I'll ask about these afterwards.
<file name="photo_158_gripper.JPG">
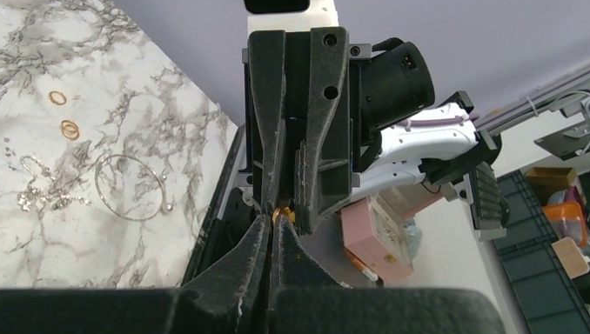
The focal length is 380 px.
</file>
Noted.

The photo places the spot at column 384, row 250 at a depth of 0.930 meters.
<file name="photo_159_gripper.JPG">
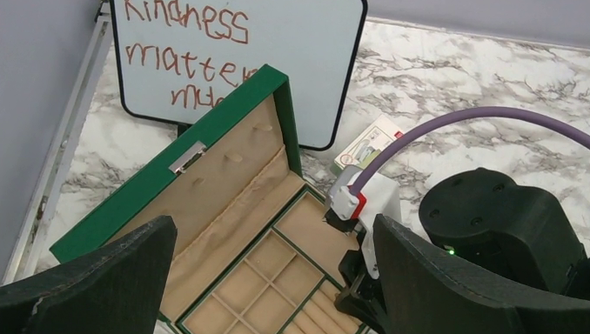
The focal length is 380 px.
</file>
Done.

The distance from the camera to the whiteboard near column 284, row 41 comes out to 0.452 meters.
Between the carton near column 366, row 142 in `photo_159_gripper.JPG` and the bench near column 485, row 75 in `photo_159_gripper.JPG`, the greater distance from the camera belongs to the bench.
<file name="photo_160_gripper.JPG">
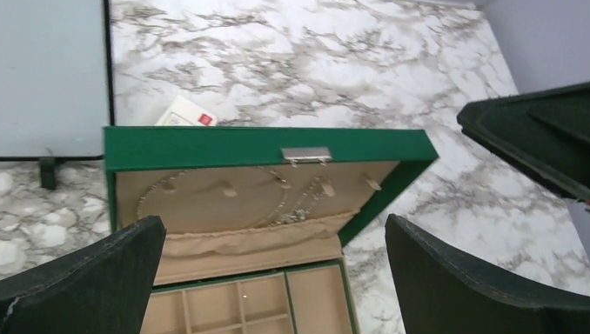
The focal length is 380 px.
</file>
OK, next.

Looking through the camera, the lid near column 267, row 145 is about 0.228 meters away.
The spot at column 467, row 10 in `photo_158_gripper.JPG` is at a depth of 0.687 meters.
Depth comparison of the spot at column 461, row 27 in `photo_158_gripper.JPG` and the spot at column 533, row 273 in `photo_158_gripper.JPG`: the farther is the spot at column 533, row 273 in `photo_158_gripper.JPG`.
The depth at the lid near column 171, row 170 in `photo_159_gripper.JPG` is 0.283 meters.
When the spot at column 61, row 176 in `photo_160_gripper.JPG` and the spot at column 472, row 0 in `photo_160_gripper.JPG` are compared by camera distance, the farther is the spot at column 472, row 0 in `photo_160_gripper.JPG`.
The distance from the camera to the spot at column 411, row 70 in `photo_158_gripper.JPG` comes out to 0.294 meters.
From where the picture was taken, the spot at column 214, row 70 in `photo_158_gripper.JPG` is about 0.798 meters away.
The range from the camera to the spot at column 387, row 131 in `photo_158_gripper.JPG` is 0.408 meters.
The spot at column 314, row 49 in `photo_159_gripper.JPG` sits 0.453 meters from the camera.
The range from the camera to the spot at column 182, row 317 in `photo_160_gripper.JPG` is 0.338 meters.
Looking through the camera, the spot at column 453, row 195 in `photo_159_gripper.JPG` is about 0.232 meters away.
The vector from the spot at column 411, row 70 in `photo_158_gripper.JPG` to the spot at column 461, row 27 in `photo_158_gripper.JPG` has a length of 0.504 meters.
